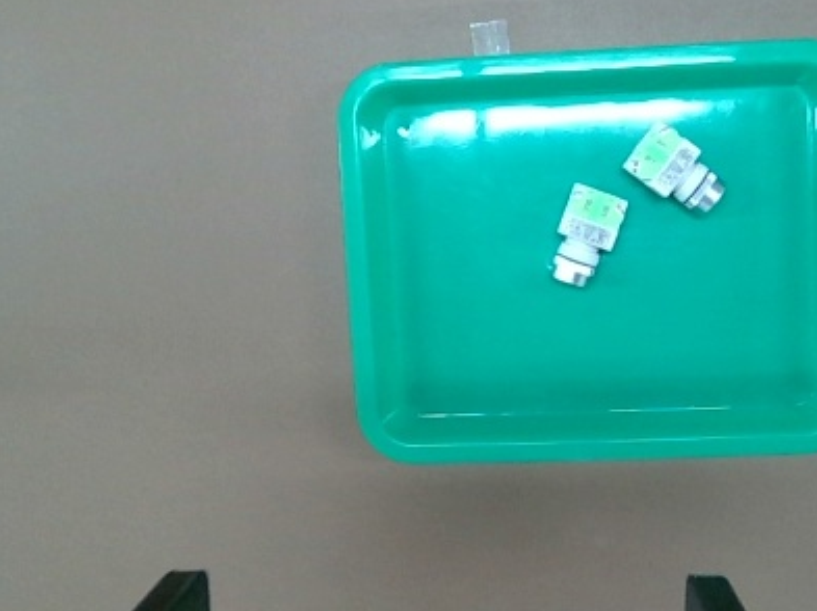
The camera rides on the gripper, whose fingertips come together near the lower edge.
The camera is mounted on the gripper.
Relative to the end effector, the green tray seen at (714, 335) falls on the right.
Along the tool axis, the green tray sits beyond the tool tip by 15.3 in.
